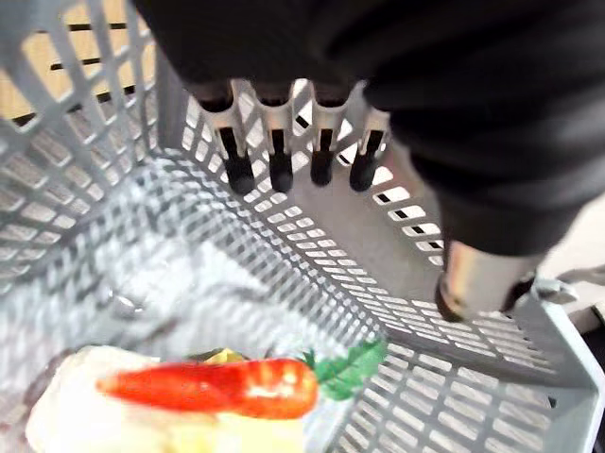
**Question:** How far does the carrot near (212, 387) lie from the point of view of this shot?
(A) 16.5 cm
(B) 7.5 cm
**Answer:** (A)

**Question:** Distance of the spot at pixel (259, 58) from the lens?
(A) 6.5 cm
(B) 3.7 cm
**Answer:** (A)

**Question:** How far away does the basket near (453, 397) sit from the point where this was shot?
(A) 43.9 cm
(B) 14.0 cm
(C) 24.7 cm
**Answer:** (C)

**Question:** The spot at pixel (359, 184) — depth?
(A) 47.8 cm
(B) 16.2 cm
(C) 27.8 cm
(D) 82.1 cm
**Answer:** (B)

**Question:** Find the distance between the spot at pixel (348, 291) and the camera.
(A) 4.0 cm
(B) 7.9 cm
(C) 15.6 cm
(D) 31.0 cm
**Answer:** (D)

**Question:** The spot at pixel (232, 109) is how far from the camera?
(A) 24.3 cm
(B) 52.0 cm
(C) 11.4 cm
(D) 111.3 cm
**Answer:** (C)

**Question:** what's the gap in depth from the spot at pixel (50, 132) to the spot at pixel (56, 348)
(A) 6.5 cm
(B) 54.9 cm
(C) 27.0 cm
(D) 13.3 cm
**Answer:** (A)

